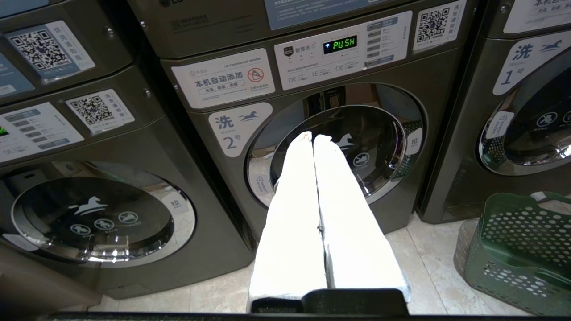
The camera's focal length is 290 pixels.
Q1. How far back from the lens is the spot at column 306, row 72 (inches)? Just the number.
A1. 24.4

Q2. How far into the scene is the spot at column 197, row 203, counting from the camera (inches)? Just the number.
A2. 36.0

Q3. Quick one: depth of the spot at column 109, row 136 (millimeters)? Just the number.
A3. 661

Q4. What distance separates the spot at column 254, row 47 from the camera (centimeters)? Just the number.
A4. 56.0

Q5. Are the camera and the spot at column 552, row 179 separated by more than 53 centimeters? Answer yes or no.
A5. Yes

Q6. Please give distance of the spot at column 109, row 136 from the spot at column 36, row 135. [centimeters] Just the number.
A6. 13.6

